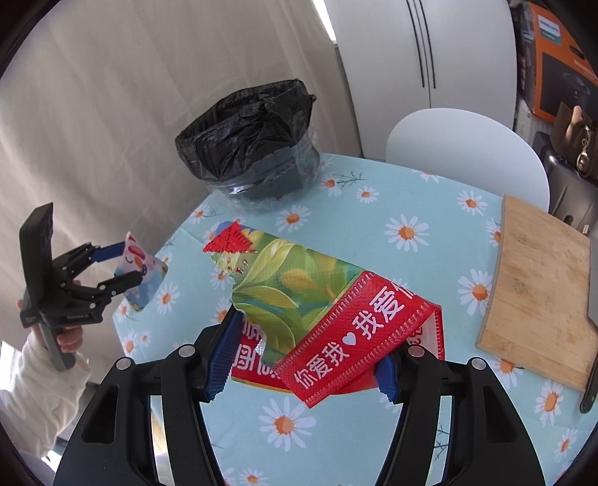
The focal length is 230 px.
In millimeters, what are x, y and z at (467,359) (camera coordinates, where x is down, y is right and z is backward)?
(119, 181, -176)

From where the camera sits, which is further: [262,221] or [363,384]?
[262,221]

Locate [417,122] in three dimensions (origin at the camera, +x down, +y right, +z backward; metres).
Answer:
(-0.273, 0.259, -0.397)

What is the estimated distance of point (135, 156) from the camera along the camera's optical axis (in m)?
0.496

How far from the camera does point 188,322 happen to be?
1.061 feet

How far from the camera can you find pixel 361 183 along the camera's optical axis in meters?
0.382

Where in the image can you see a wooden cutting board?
(538, 292)

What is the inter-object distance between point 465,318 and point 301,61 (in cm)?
112.5

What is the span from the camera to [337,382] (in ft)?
0.273

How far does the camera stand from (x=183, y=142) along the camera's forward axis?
285mm

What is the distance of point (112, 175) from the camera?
459 mm

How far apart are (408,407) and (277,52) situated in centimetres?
107.9

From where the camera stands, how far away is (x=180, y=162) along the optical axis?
61.6 cm

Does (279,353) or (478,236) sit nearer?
(279,353)

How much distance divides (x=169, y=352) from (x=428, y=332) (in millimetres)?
362

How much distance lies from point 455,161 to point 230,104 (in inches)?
19.41

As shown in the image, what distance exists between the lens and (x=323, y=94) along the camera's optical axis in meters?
1.001

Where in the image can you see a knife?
[592, 318]

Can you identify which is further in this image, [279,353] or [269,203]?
[269,203]
